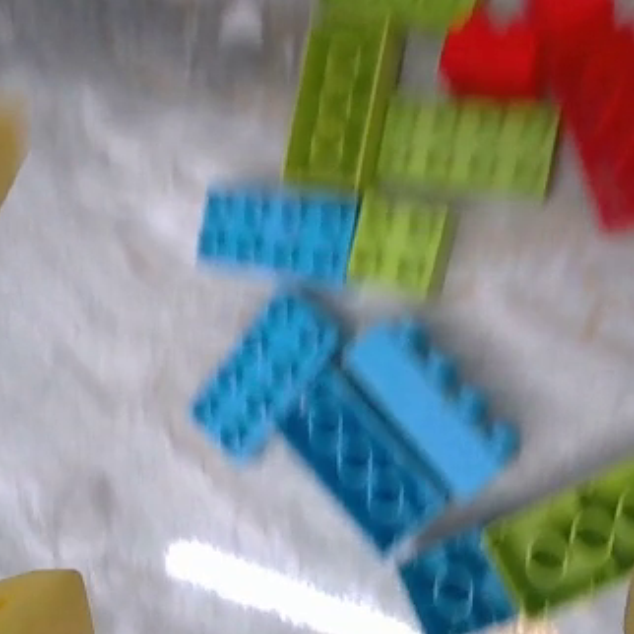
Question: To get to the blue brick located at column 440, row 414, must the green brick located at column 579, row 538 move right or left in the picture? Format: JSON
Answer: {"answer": "left"}

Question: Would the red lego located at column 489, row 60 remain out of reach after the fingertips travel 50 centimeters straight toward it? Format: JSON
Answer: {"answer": false}

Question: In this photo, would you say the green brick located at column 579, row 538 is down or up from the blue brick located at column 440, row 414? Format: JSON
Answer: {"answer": "down"}

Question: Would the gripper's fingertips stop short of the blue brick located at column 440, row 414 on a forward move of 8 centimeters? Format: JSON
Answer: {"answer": true}

